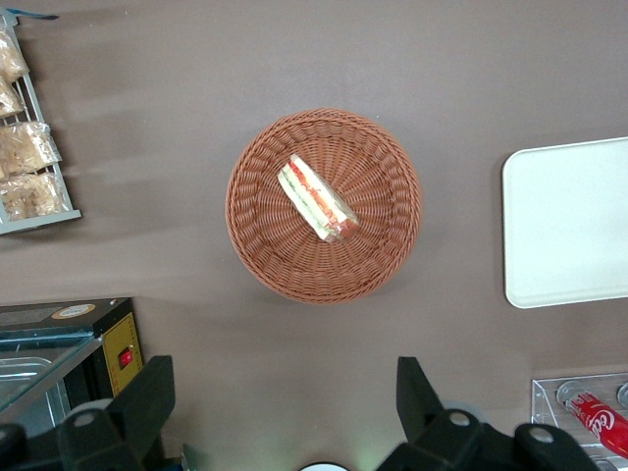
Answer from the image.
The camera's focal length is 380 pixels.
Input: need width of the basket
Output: 0.292 m
